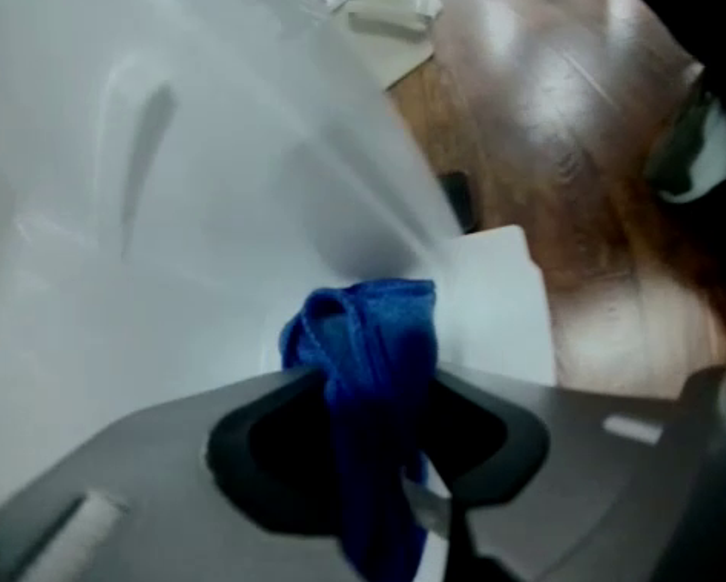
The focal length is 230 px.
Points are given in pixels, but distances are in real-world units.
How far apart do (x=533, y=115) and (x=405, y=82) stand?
0.200m

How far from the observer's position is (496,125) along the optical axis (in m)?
0.173

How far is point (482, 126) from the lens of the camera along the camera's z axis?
180 mm

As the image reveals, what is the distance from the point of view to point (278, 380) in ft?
0.299

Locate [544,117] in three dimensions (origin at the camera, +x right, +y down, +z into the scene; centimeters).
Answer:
(17.8, -15.9, 15.1)

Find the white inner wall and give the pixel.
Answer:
[94, 243]

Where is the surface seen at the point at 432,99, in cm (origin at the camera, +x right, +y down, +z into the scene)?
(8.8, -23.4, 22.1)

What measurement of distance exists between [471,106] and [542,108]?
2.98 inches

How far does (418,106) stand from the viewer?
0.750 ft

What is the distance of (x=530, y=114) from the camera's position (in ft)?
0.519

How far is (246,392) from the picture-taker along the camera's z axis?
7.9 centimetres

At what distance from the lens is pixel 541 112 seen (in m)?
0.152

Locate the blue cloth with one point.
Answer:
[366,358]

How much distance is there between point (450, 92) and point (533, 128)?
117 mm

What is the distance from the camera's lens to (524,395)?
2.86 inches
